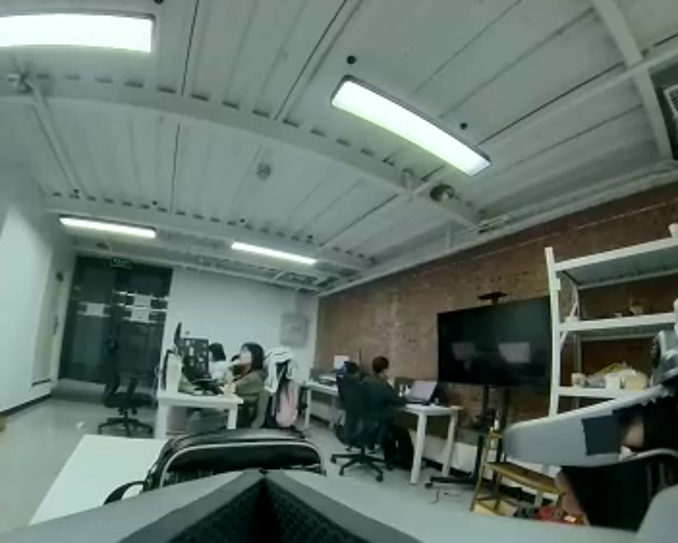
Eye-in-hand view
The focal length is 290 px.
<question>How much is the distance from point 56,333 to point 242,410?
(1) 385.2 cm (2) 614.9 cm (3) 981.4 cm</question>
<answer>1</answer>
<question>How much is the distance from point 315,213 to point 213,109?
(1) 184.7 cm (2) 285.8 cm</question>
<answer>1</answer>
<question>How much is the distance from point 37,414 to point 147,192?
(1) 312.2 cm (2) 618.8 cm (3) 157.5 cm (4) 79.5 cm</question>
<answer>1</answer>
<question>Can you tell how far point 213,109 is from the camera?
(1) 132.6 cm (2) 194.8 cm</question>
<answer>2</answer>
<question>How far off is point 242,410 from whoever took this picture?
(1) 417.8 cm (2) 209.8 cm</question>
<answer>2</answer>
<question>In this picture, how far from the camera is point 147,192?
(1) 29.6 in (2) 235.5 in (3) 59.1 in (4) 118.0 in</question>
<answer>4</answer>
